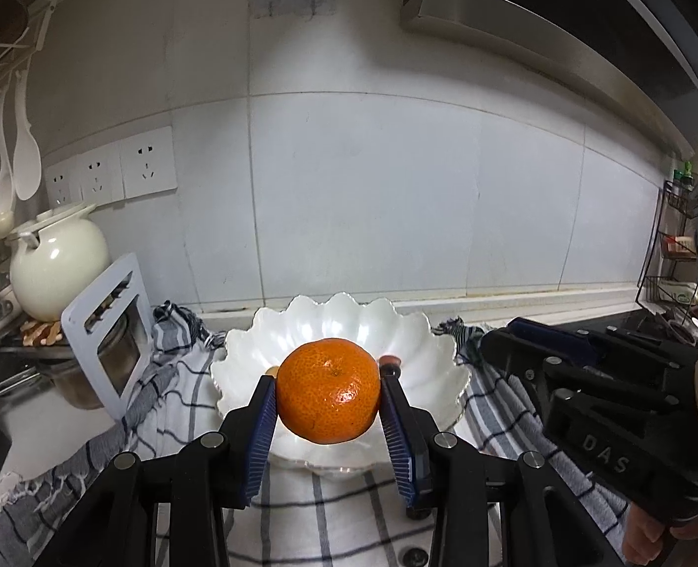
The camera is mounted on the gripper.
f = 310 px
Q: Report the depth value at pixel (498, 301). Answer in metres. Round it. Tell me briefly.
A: The z-distance from the camera to pixel (498, 301) is 0.51 metres.
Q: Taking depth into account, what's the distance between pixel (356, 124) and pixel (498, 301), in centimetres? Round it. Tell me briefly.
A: The distance separating pixel (356, 124) and pixel (498, 301) is roughly 38 centimetres.
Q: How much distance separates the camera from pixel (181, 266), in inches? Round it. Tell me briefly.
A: The estimated depth of pixel (181, 266) from the camera is 16 inches.
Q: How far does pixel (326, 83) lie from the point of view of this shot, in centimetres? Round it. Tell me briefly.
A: Pixel (326, 83) has a depth from the camera of 33 centimetres.
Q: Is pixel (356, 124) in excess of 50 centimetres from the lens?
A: no
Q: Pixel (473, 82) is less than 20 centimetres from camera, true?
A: no
